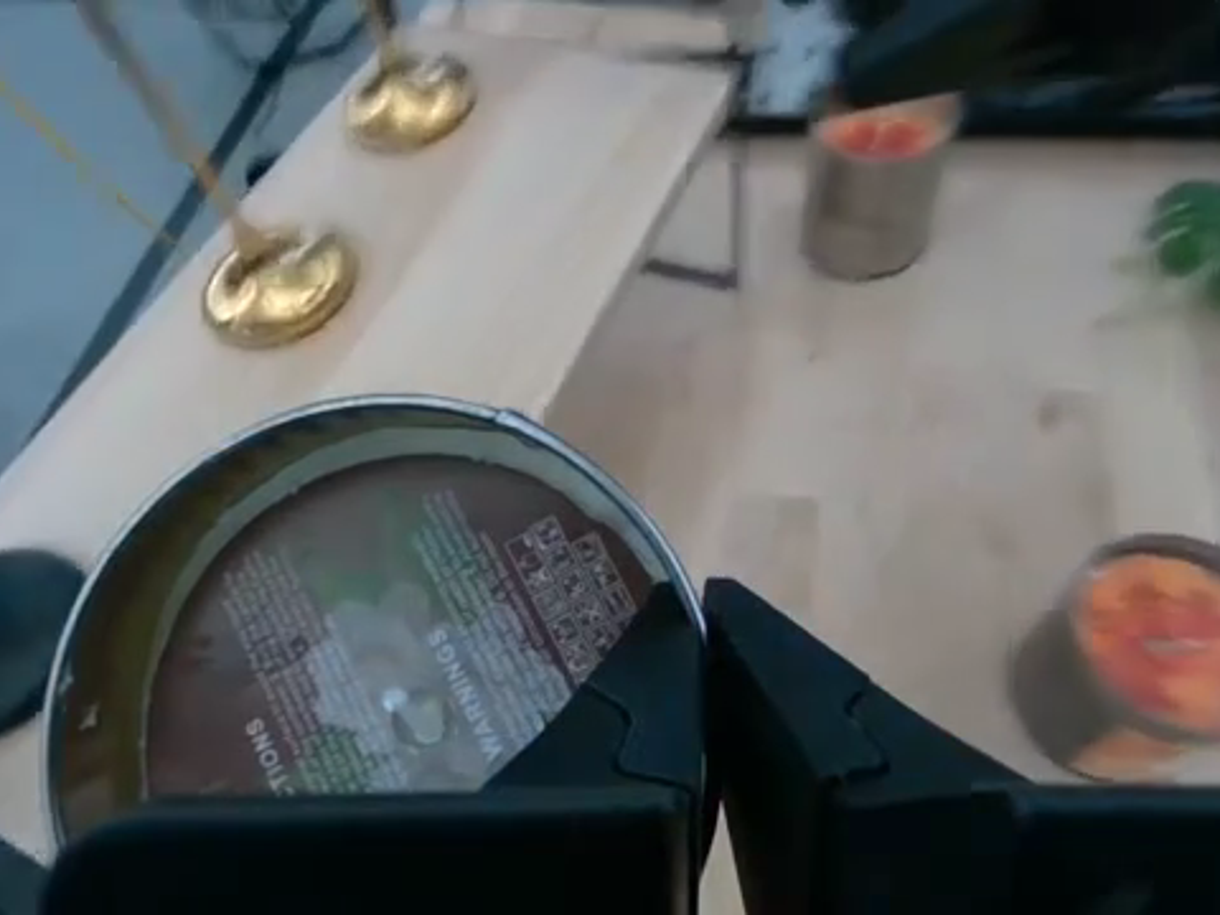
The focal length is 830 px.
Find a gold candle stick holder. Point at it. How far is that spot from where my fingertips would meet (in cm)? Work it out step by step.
Where the fingertips would meet: pixel (688, 611), depth: about 11.0 cm
Gold candle stick holder: pixel (410, 102), depth: about 40.4 cm
Forward = object depth - fingertip depth = 40.4 - 11.0 = 29.4 cm
Right of the fingertips: about -10.9 cm
Down from the fingertips: about -19.9 cm
Straight-line distance = sqrt(forward^2 + right^2 + down^2) = sqrt(29.4^2 + (-10.9)^2 + (-19.9)^2) = 37.1 cm
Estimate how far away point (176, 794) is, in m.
0.119
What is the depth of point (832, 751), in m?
0.063
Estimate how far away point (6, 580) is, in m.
0.295
